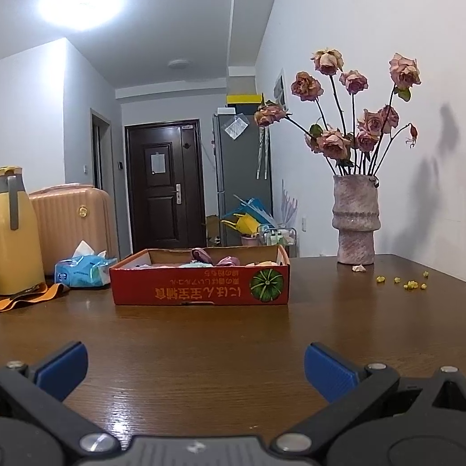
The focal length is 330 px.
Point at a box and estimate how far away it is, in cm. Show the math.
Location: (215, 285)
Edges: (111, 277), (289, 275)
Size in the image = sqrt((289 - 111)^2 + (277 - 275)^2) = 178 px
Real size: about 32.3 cm
Depth = focal length * real size / size in the image = 330 * 32.3 / 178 = 59.9 cm
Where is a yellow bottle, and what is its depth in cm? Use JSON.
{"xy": [13, 235], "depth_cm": 70.2}
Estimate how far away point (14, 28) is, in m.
2.19
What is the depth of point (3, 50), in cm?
254.2
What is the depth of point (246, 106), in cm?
327.6
